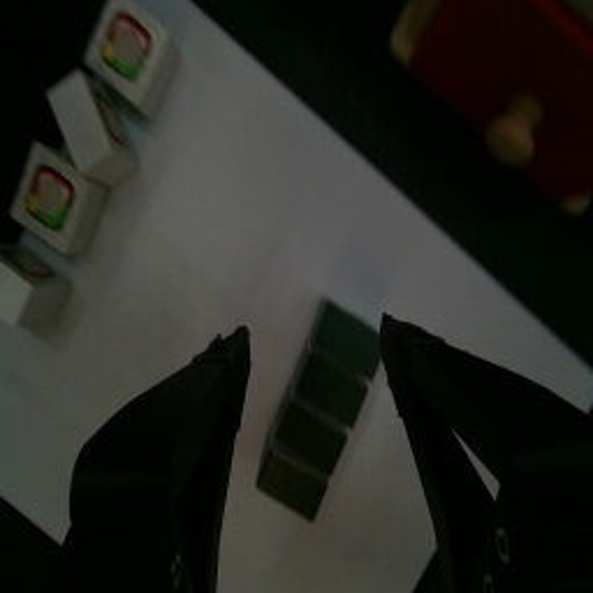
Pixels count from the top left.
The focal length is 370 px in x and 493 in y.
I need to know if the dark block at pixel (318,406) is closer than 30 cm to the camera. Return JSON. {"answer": true}
